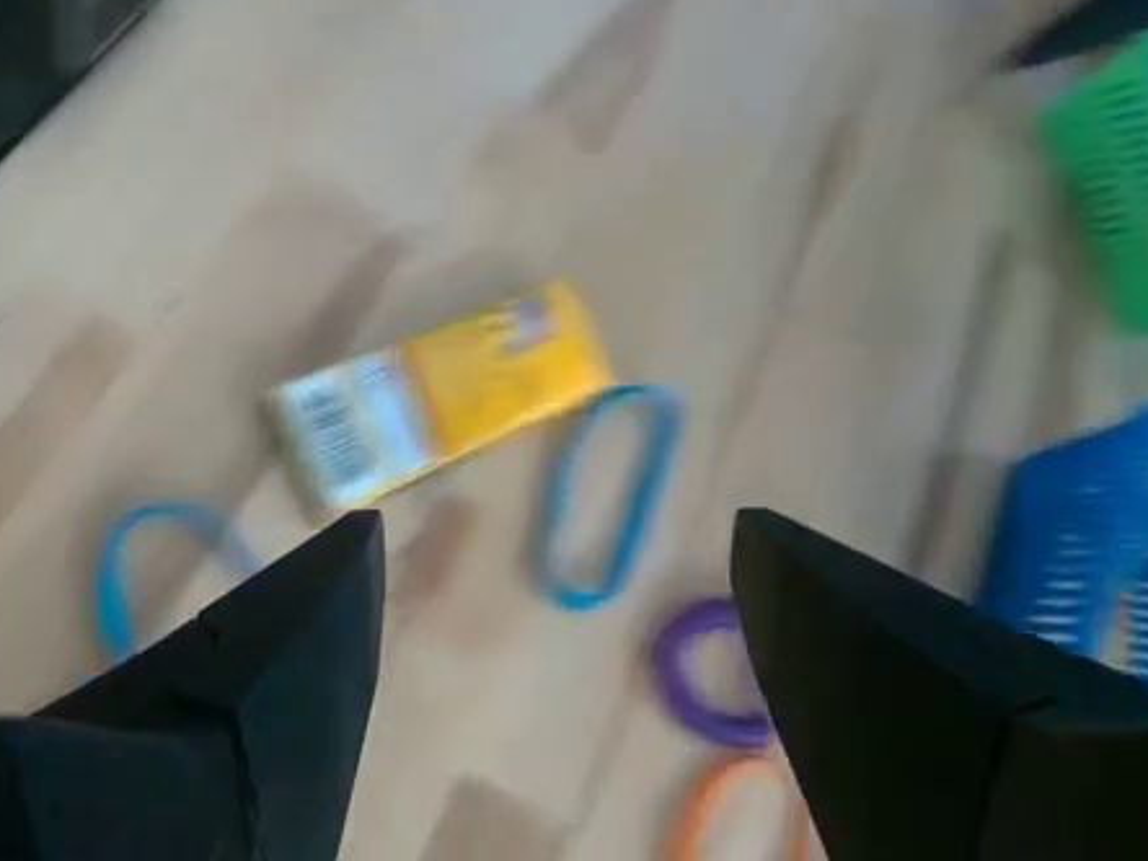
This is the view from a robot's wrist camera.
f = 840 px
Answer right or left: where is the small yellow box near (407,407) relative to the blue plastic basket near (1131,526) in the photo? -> left
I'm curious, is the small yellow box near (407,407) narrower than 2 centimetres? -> No.
